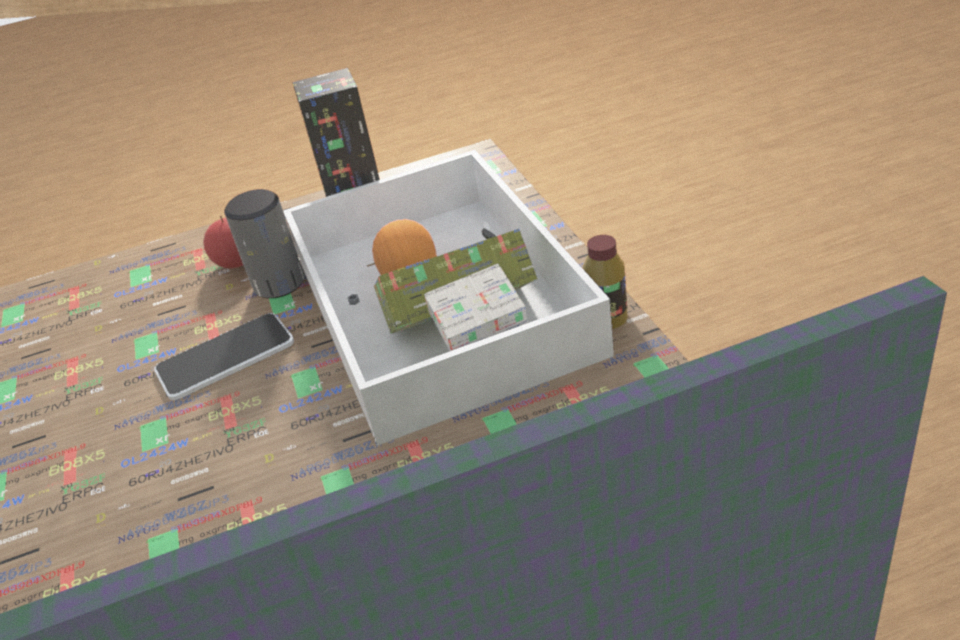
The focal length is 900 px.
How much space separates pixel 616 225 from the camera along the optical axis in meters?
2.438

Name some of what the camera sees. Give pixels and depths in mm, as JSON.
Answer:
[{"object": "phone", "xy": [222, 356], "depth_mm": 1028}]

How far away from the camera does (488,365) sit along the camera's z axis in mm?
885

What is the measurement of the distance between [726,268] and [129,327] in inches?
59.74

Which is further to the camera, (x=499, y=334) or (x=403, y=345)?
(x=403, y=345)

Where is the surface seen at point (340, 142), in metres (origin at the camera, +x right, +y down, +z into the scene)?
(-0.175, -0.223, 1.133)

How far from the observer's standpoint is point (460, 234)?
1.166m

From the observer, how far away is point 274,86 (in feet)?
11.768

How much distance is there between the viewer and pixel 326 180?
1157mm

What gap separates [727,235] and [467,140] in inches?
39.53

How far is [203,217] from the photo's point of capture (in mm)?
2821

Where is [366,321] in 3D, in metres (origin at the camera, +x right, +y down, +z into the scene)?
(-0.132, 0.002, 1.048)

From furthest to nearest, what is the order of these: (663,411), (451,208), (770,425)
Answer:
(451,208) > (770,425) > (663,411)

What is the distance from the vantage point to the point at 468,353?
0.868 meters

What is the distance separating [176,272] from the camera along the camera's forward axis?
1202 millimetres

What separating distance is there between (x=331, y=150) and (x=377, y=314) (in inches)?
9.12

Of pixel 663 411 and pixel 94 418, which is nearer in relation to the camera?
pixel 663 411

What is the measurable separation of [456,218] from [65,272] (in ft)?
1.794
